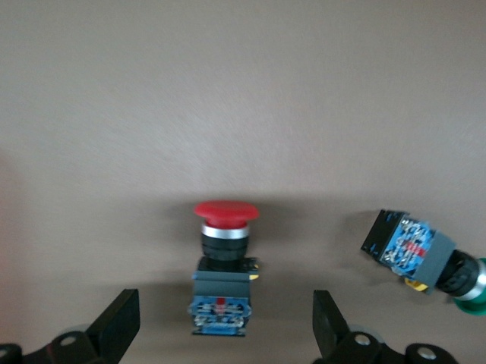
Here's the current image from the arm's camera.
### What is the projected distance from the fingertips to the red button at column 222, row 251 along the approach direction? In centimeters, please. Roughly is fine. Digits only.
1

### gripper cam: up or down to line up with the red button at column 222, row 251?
up

